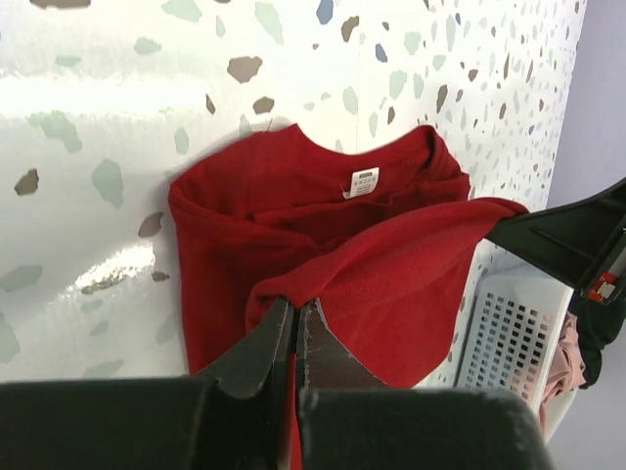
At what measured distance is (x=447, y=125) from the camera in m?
0.339

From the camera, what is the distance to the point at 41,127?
13.5cm

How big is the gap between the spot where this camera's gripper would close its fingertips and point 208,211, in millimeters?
64

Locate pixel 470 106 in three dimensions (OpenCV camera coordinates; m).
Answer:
(0.145, -0.126, 0.363)

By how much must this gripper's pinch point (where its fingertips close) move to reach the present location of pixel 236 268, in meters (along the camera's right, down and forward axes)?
(-0.035, -0.009, 0.048)

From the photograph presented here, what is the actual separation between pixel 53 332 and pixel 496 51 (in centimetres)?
42.4

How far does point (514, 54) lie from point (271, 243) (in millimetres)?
371

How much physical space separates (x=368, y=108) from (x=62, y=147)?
18.3 cm

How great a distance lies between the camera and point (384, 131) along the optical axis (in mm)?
277

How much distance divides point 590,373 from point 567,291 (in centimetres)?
35.8

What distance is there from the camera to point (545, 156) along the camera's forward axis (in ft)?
1.858

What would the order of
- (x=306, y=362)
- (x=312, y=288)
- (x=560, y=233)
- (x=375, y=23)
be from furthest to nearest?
(x=560, y=233)
(x=375, y=23)
(x=312, y=288)
(x=306, y=362)

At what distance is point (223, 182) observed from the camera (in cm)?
18.8

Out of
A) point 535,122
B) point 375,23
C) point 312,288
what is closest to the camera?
point 312,288

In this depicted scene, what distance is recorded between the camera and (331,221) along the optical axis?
0.241 metres

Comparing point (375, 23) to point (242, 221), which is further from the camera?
point (375, 23)

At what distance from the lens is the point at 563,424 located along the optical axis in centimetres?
75.2

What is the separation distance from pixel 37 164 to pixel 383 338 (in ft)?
0.841

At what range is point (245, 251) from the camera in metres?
0.196

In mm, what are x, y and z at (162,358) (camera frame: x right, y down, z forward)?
(-79, 61, 192)

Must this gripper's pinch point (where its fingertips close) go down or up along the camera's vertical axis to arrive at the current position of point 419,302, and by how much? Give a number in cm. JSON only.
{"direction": "down", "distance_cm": 3.1}

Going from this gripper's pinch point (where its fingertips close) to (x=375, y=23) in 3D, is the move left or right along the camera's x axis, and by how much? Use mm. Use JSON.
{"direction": "right", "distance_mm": 44}

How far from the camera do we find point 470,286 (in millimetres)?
470

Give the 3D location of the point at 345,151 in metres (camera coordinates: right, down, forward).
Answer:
(0.017, -0.057, 0.252)

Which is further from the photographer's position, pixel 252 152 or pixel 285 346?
pixel 252 152

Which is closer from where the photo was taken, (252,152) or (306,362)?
(306,362)

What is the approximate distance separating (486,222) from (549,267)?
0.056m
